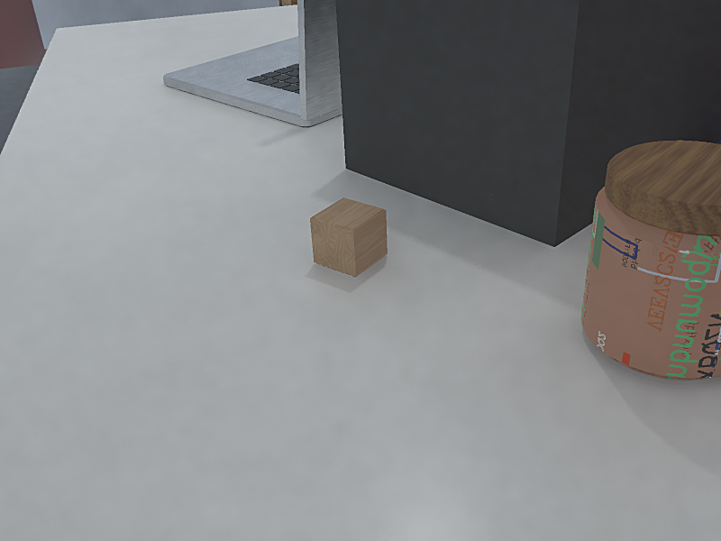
distance the spot at (652, 268) to the cube at (349, 236)	18.0 centimeters
sensor-to-spot at (668, 194) distance	32.9 centimeters
depth at the cube at (349, 236)	45.1 centimeters
